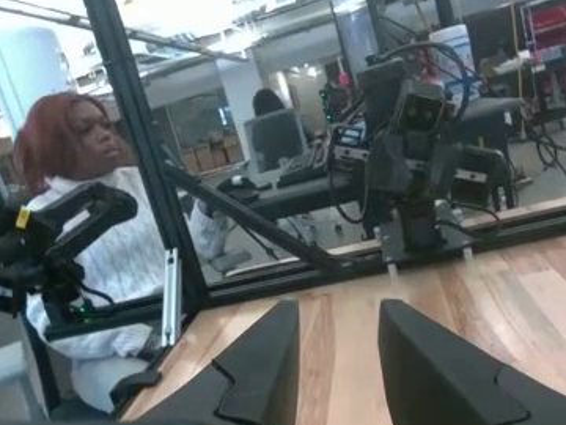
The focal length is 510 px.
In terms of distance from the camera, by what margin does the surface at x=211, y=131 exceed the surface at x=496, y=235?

14.5 feet

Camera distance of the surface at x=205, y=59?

16.6 feet

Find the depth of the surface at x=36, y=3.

13.8 feet

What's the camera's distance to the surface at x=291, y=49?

16.6 feet

